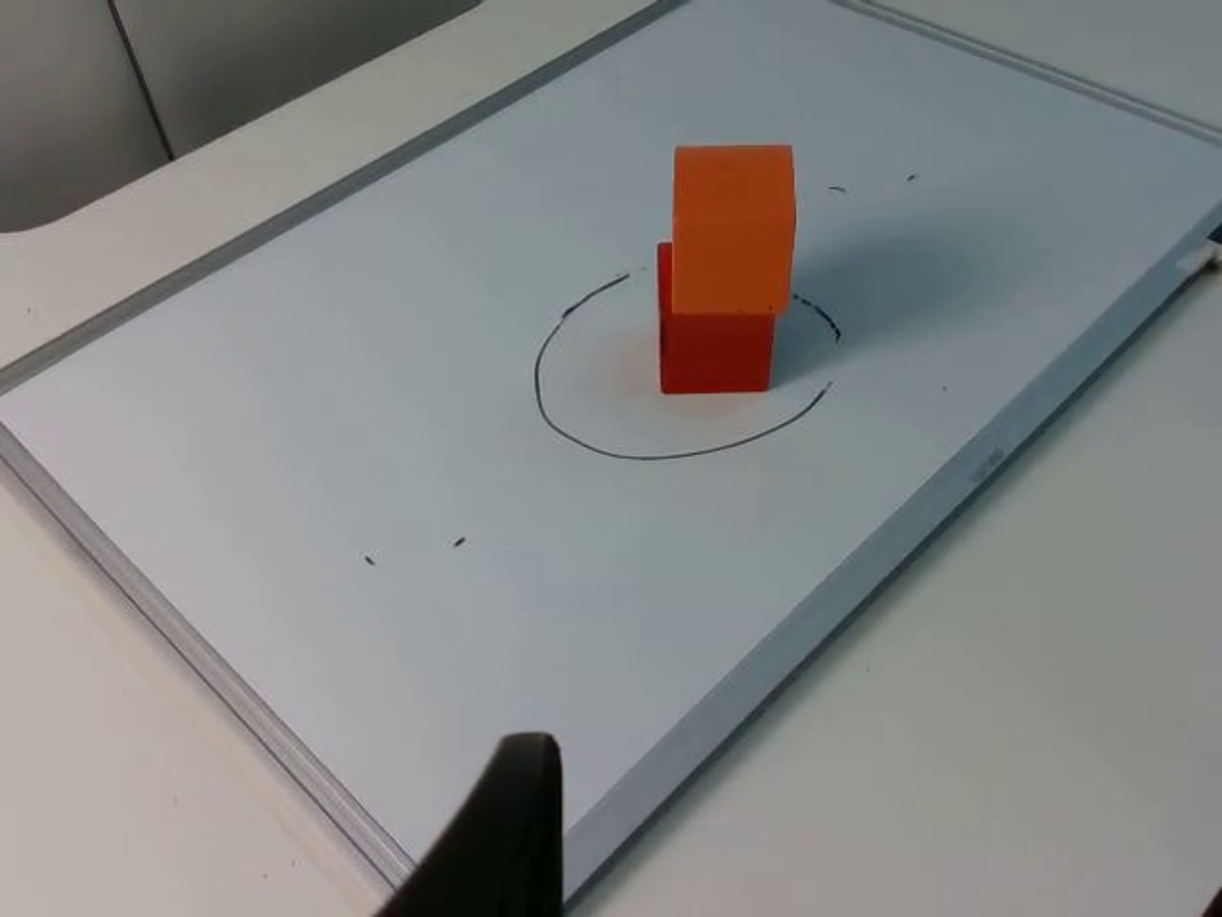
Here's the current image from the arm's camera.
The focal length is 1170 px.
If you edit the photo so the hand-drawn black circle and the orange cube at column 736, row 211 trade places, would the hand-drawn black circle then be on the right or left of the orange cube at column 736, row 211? Right.
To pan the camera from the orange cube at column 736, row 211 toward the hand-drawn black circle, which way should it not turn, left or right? Right.
